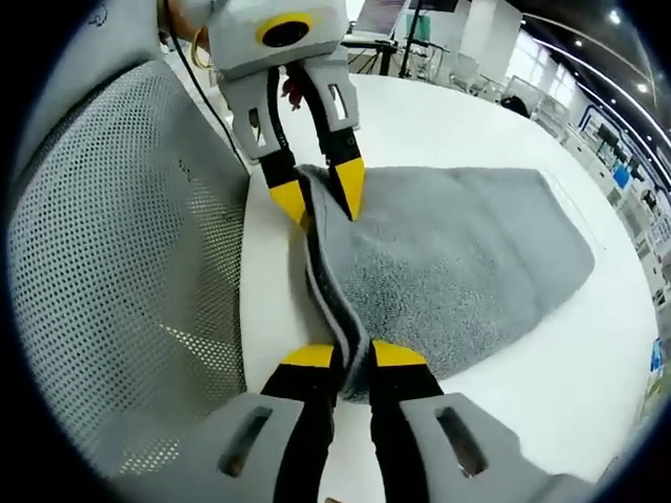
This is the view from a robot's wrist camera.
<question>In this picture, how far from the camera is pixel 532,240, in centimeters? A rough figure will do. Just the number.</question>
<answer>16</answer>
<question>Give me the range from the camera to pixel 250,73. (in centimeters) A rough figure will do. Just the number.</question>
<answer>10</answer>
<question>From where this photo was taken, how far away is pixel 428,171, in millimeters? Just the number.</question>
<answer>202</answer>
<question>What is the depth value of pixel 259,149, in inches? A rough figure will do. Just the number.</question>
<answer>5</answer>
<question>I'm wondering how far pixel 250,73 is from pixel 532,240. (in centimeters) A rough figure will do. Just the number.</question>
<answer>27</answer>
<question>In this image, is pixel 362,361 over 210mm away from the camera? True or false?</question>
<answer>False</answer>
